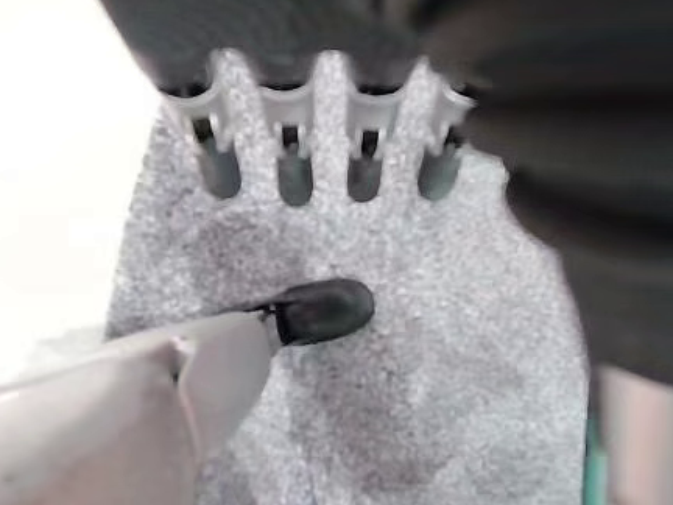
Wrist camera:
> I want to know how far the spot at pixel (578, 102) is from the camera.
roughly 1.8 in
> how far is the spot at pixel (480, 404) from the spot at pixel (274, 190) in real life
roughly 14.6 in
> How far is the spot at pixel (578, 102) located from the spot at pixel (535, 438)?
roughly 25.7 in
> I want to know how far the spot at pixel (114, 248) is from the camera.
roughly 24.1 in
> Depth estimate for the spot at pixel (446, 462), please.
roughly 23.4 in
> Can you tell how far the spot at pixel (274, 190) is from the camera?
roughly 24.0 in
